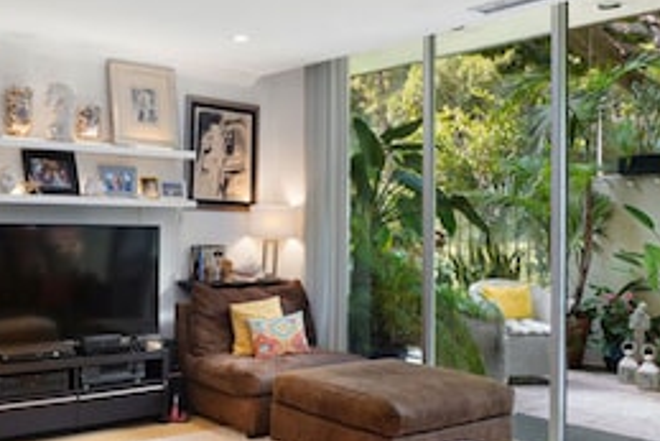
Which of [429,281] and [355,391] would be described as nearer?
[355,391]

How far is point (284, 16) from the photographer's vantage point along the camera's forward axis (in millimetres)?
4318

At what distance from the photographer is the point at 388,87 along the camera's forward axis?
5.44 m

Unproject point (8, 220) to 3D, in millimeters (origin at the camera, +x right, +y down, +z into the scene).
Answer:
(-2108, 1, 4725)

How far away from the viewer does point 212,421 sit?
486cm

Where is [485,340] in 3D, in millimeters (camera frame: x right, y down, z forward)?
(960, 757, 4832)

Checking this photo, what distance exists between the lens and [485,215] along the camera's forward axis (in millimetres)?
4798

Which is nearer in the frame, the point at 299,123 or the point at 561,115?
the point at 561,115

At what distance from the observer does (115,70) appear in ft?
16.9

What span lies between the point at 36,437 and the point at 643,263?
358 centimetres

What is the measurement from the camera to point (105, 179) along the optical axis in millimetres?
5074

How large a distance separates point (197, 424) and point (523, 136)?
2735mm

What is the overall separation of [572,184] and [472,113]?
2.82 ft

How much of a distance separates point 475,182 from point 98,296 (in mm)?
2558

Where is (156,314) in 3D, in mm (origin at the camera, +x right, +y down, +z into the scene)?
(-1228, 664, 5163)

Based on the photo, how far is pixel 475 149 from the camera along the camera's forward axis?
16.0 ft

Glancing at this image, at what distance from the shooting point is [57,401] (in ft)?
14.4

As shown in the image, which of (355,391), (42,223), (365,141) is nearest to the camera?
(355,391)

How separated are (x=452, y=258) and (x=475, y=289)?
258mm

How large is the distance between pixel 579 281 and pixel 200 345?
2.42 m

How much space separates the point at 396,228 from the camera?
5345mm

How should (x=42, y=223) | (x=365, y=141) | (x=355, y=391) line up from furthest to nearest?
(x=365, y=141) > (x=42, y=223) > (x=355, y=391)

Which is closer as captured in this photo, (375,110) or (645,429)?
(645,429)
